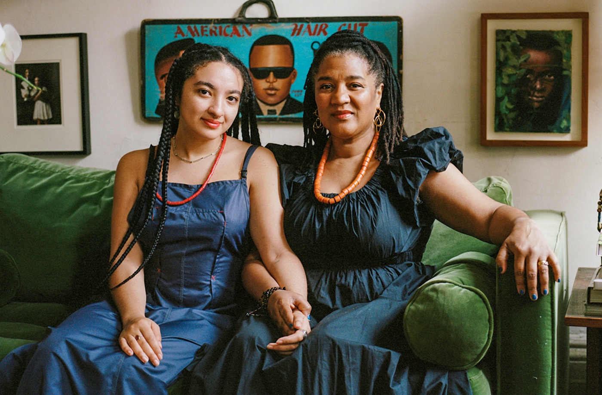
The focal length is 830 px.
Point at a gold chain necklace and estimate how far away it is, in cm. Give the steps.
Pixel: (195, 160)
Endpoints: (173, 152), (219, 149)
Apparent span = sqrt((219 - 173)**2 + (152 - 149)**2) = 46 px
Physical span ~ 11.1 cm
Distance = focal length * physical span / apparent span = 830 * 11.1 / 46 = 200.3 cm
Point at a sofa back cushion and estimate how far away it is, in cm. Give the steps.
Pixel: (459, 241)
Endpoints: (431, 264), (507, 182)
Apparent span = sqrt((507 - 431)**2 + (264 - 182)**2) = 112 px
Physical span ~ 28.0 cm
Distance = focal length * physical span / apparent span = 830 * 28.0 / 112 = 207.5 cm
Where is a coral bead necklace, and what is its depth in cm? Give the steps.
Pixel: (354, 181)
Endpoints: (315, 196), (378, 135)
Apparent span = sqrt((378 - 315)**2 + (196 - 135)**2) = 88 px
Physical span ~ 20.4 cm
Distance = focal length * physical span / apparent span = 830 * 20.4 / 88 = 192.4 cm
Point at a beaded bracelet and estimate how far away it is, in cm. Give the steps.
Pixel: (264, 301)
Endpoints: (248, 316), (277, 286)
Apparent span = sqrt((277 - 248)**2 + (316 - 286)**2) = 42 px
Physical span ~ 9.1 cm
Distance = focal length * physical span / apparent span = 830 * 9.1 / 42 = 179.8 cm
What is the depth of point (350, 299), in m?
1.85
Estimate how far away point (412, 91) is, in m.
2.40
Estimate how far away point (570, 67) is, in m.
2.28
